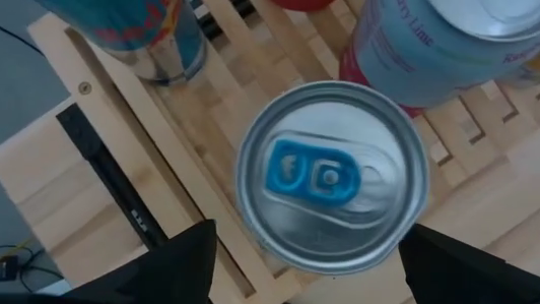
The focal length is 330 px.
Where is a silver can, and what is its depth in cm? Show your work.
Position in the image: (332, 167)
Endpoints: (256, 120), (405, 232)
Apparent size = √((405 − 256)² + (232 − 120)²) = 186 px
True size ≈ 5.8 cm
Distance = focal length × true size / apparent size = 330 × 5.8 / 186 = 10.3 cm
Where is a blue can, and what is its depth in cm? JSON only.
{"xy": [143, 27], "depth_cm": 14.6}
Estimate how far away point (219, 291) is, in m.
0.23
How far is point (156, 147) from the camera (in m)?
0.23
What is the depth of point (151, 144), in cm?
23.3
